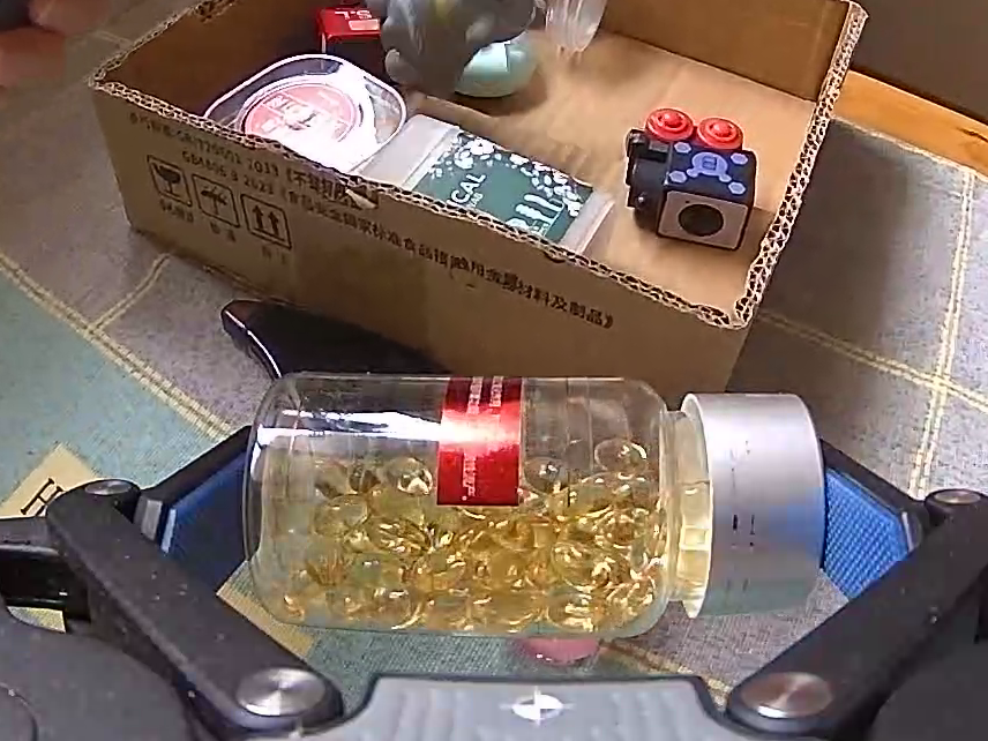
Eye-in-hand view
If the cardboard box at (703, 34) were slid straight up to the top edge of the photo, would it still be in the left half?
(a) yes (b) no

b

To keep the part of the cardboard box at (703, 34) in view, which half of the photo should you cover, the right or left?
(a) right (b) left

b

